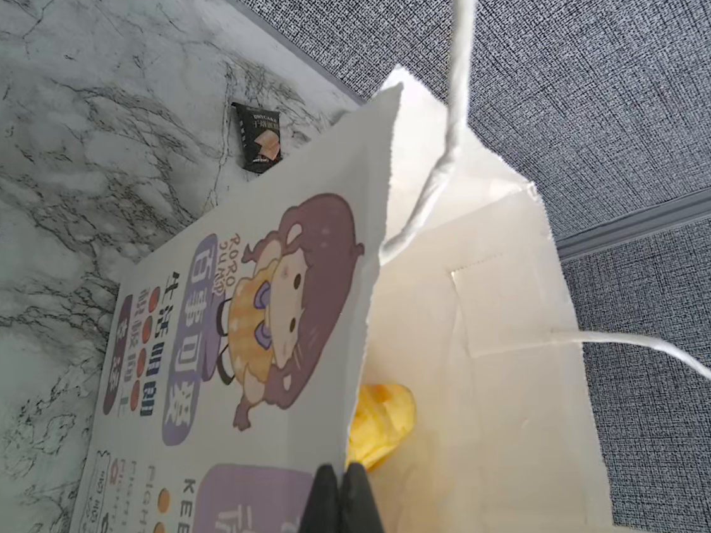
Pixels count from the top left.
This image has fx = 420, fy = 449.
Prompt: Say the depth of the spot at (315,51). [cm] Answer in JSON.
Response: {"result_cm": 57.2}

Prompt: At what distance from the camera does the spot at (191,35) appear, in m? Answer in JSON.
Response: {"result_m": 0.420}

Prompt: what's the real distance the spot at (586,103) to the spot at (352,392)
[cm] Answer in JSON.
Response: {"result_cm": 68.7}

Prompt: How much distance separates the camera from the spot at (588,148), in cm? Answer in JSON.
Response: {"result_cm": 71.7}

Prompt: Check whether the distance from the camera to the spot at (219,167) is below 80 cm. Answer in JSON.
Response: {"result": true}

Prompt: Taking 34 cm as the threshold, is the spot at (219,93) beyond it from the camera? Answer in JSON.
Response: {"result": true}

